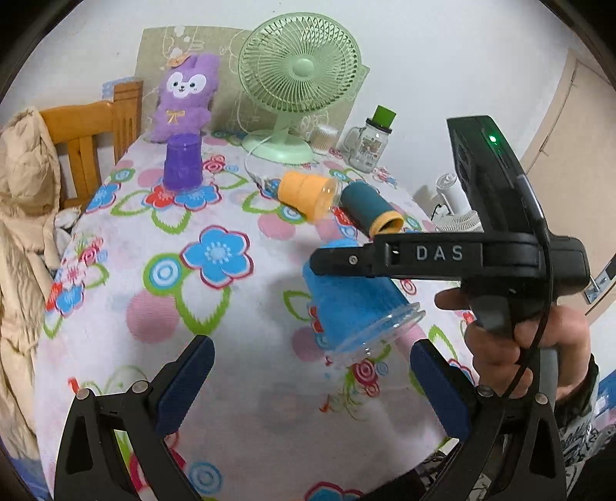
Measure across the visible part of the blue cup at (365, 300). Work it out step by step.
Real size: about 5.9 cm
Edge pixels: (318, 317), (398, 289)
Size in pixels = sqrt((398 - 318)^2 + (317 - 289)^2) = 85 px
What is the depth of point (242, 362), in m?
0.192
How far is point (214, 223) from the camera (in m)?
0.292
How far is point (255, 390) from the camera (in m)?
0.179
